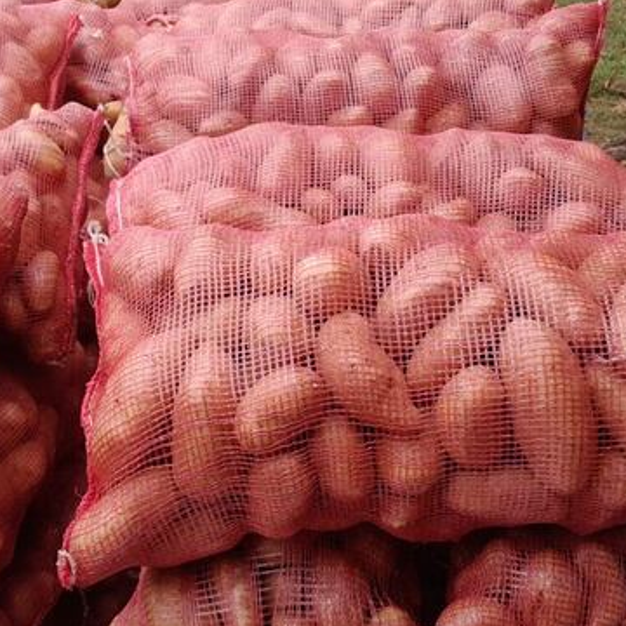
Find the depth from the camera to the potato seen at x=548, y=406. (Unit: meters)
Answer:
1.29
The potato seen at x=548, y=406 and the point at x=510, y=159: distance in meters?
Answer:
0.40
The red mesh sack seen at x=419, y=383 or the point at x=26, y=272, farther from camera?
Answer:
point at x=26, y=272
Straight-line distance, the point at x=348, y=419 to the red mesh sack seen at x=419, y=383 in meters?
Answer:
0.08
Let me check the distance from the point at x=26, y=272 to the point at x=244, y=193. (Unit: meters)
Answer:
0.29
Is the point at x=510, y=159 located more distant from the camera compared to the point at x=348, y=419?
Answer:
yes
